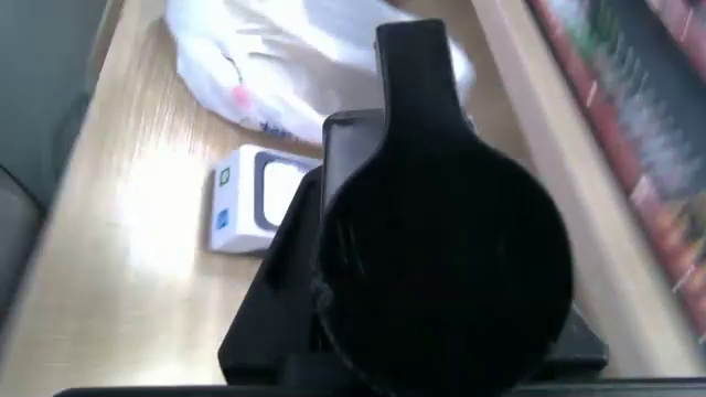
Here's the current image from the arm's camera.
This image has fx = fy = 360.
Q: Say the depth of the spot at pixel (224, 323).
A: 29.1 cm.
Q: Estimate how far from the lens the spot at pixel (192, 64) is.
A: 34.9 cm.
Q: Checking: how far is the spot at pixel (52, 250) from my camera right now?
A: 22.6 cm.
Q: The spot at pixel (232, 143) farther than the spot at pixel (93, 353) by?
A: 13.4 cm.
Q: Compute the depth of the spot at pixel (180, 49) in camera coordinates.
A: 34.9 cm.
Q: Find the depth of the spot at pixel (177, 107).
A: 32.4 cm.
